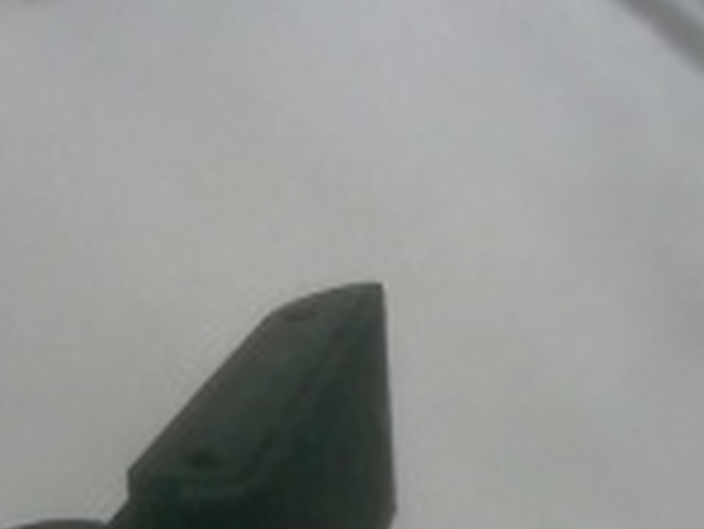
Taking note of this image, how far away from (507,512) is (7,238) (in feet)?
0.39

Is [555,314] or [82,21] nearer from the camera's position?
[555,314]

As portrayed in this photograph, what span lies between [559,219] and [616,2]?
4.9 cm

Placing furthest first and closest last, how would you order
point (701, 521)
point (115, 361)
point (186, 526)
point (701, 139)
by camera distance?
1. point (115, 361)
2. point (701, 139)
3. point (701, 521)
4. point (186, 526)

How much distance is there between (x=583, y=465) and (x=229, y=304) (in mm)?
77

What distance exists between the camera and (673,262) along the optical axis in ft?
0.63

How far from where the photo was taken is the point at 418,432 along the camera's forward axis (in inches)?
7.72

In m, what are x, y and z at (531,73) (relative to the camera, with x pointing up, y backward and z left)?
(0.040, -0.210, -0.037)

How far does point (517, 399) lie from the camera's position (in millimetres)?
192

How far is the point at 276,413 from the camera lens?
79 mm

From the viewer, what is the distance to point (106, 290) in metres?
0.22

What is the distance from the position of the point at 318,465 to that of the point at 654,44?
15.1cm

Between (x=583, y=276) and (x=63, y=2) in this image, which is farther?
(x=63, y=2)

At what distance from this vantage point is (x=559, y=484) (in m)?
0.19

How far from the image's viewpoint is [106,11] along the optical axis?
0.794 feet

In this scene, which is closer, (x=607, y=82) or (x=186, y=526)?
(x=186, y=526)

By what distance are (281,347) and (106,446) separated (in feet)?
0.43

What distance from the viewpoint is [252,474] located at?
7.1 cm

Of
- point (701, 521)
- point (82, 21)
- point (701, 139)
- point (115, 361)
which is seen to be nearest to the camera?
point (701, 521)

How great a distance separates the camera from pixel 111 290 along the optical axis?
222mm

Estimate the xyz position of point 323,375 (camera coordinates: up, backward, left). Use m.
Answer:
(-0.009, -0.085, 0.002)

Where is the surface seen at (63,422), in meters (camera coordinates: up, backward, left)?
(-0.031, -0.217, 0.054)

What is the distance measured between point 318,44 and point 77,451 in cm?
9.5
